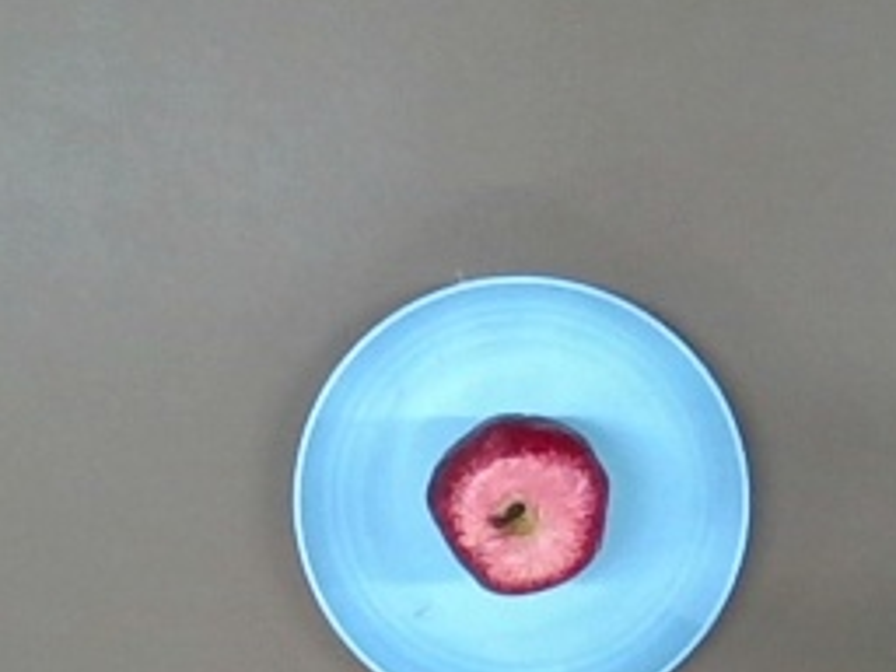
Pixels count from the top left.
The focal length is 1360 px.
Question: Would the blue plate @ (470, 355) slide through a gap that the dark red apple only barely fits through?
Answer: no

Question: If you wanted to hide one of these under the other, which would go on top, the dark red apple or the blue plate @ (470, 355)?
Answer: the blue plate

